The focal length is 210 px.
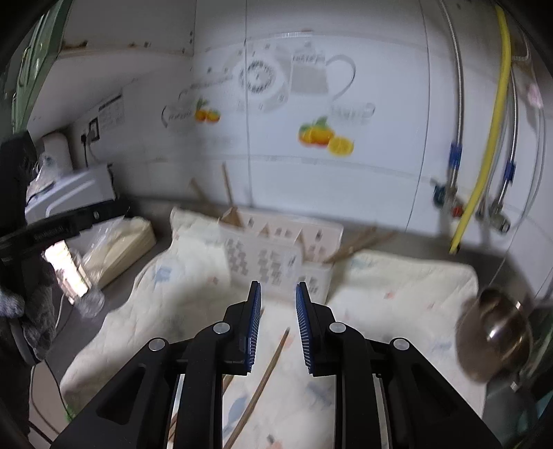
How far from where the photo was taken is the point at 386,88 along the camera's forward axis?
25.8 centimetres

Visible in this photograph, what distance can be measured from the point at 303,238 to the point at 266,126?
0.22m

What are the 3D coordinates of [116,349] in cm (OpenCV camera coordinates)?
(-28.8, 20.5, 26.0)

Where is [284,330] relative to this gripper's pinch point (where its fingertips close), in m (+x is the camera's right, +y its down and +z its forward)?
(0.012, 0.122, 0.202)

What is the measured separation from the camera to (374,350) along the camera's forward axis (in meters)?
0.07

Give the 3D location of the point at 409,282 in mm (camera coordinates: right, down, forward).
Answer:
(280, 98, 375)

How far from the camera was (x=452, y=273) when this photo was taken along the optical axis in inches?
13.33

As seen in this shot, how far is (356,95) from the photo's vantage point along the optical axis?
0.28 m

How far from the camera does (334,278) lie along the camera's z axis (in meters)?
0.42

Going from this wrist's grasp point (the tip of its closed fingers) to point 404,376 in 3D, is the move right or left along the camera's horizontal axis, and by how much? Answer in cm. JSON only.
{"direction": "right", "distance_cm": 4.1}

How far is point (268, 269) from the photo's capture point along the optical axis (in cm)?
34.2

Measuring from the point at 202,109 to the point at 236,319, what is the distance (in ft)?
1.45

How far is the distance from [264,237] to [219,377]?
0.837 ft

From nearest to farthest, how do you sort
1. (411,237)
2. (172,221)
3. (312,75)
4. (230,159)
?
(312,75), (411,237), (230,159), (172,221)

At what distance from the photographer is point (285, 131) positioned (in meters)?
0.36

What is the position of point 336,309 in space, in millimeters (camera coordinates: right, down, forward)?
(110, 136, 363)

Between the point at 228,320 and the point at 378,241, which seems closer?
the point at 228,320

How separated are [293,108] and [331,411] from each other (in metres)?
0.48

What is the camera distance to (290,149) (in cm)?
37.5

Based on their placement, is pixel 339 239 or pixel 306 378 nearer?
pixel 306 378

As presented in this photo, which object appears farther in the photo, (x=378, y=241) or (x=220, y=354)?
(x=378, y=241)

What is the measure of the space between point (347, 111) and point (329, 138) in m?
0.06

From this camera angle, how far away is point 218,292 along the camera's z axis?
401 millimetres

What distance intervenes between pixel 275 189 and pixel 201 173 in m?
0.18

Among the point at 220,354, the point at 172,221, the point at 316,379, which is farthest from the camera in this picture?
the point at 172,221

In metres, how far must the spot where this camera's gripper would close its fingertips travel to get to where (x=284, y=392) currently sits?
0.21

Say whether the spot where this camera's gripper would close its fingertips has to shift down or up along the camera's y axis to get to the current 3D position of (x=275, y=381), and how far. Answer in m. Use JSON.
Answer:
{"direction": "down", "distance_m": 0.173}
